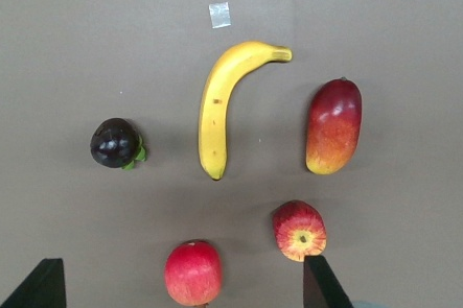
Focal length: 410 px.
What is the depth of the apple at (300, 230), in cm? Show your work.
Physical size ≈ 6.2 cm
Endpoints: (274, 237), (323, 224)
Apparent size = √((323 - 274)² + (237 - 224)²) = 51 px
Depth = focal length × physical size / apparent size = 410 × 6.2 / 51 = 49.8 cm
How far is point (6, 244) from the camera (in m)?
0.57
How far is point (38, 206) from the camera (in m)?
0.56
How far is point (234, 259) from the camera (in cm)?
56.7
